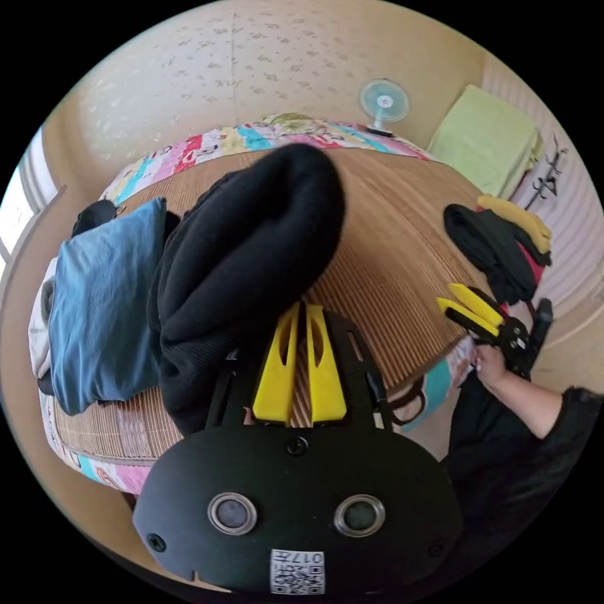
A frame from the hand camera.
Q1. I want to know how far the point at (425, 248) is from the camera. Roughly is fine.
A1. It's about 33 cm away.

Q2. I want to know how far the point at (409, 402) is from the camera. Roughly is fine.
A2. It's about 20 cm away.

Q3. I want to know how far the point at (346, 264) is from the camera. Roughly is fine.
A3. It's about 29 cm away.

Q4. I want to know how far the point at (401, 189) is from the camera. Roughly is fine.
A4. It's about 45 cm away.

